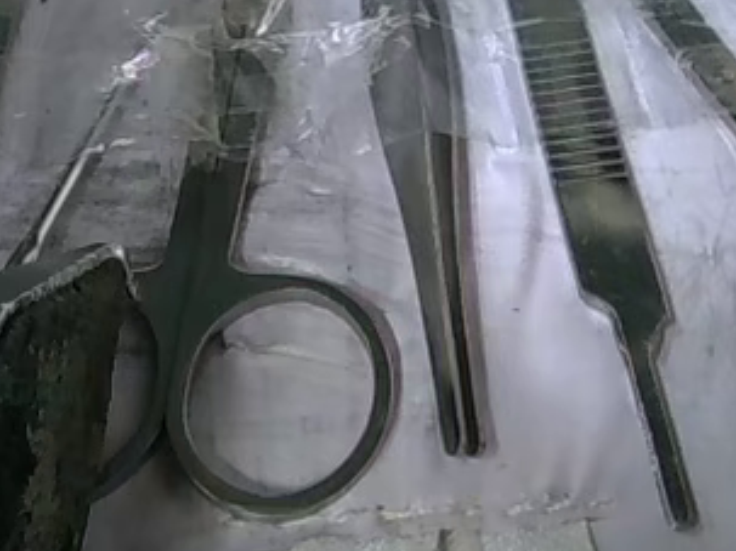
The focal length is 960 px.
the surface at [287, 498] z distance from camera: 9.3 cm
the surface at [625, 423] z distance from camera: 9.7 cm
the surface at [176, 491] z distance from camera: 9.4 cm
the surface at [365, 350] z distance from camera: 10.4 cm
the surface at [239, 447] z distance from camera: 9.6 cm
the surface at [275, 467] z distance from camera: 9.5 cm
